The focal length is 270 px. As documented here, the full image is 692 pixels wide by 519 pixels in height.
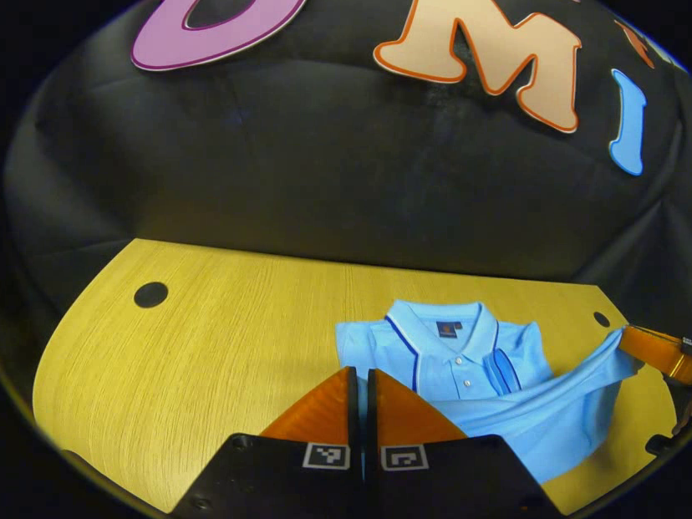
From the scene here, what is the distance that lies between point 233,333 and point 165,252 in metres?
0.227

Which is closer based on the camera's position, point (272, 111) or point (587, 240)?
point (272, 111)

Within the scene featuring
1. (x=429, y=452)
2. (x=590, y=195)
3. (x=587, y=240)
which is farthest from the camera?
(x=587, y=240)

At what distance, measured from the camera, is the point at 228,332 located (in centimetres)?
28.6

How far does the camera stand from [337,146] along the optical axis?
0.959 feet

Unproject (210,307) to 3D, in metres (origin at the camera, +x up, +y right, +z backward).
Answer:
(-0.070, -0.180, -0.315)

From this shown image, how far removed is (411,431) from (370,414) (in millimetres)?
21

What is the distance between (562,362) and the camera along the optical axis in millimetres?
269

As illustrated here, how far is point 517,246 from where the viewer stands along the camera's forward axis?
394 millimetres

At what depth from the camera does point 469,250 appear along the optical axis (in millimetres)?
401

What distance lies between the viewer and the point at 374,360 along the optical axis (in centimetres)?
26.9

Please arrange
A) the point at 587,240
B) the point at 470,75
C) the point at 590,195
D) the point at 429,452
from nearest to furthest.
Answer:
the point at 429,452
the point at 470,75
the point at 590,195
the point at 587,240

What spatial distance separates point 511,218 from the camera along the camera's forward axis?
0.358m

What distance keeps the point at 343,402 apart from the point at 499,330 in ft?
1.004

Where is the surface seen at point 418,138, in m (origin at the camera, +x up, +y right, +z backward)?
(0.167, 0.084, -0.284)

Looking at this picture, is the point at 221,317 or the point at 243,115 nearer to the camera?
the point at 243,115

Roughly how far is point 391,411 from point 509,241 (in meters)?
0.404

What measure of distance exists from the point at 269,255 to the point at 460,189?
0.307 m

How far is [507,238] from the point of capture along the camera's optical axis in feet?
1.259

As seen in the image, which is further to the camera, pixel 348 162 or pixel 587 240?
pixel 587 240

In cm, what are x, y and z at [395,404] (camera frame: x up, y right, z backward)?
(-7.3, 2.1, -10.1)

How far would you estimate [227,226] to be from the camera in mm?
359

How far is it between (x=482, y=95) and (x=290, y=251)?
0.367 m
